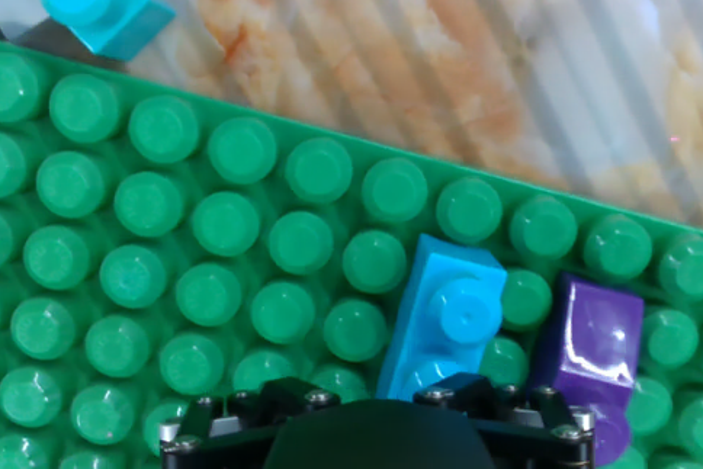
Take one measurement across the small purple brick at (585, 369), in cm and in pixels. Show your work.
True size ≈ 4.1 cm
Endpoints: (531, 364), (635, 374)
Apparent size = sqrt((635 - 531)^2 + (374 - 364)^2) = 104 px
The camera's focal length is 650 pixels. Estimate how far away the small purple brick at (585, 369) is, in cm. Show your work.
Distance = focal length * true size / apparent size = 650 * 4.1 / 104 = 25.6 cm
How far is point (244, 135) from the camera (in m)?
0.259
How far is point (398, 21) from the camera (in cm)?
29.4
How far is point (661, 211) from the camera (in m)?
0.311
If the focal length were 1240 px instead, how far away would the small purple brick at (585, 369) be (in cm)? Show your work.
Distance = focal length * true size / apparent size = 1240 * 4.1 / 104 = 48.9 cm
